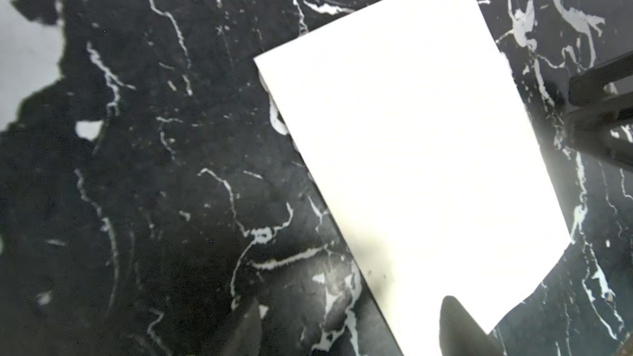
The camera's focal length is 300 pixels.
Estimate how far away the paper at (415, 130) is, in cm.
12.9
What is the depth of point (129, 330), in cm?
8.6
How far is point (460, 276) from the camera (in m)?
0.131
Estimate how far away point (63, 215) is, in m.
0.082
